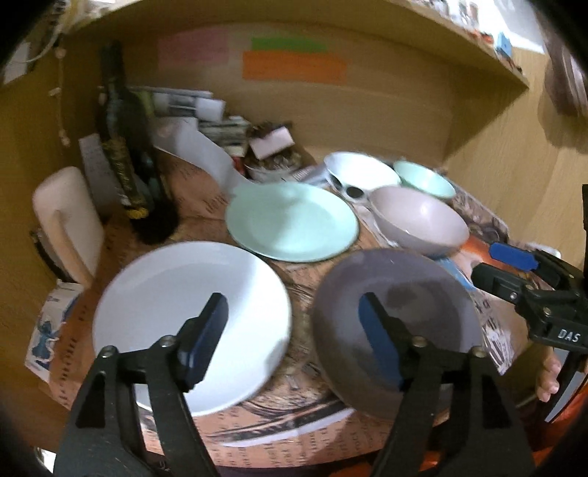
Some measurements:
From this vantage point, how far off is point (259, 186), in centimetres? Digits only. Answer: 37.0
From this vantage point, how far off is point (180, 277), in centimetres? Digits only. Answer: 22.6
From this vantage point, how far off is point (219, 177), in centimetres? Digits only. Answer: 31.7
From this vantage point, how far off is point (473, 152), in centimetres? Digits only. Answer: 37.4
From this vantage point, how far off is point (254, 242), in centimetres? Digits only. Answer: 27.7
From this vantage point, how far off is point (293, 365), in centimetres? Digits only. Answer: 16.5
